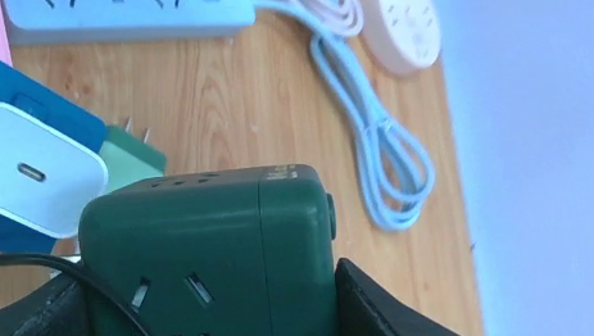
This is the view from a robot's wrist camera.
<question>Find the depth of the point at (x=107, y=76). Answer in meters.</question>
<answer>0.320</answer>
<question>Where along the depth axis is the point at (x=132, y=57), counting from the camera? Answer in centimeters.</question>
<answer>33.6</answer>
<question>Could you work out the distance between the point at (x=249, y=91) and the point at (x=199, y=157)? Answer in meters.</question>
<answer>0.073</answer>
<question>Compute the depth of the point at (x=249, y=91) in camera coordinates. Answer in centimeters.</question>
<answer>40.5</answer>
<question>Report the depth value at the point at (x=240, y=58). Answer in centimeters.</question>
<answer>40.6</answer>
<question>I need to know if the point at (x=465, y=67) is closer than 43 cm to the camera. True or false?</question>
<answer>False.</answer>
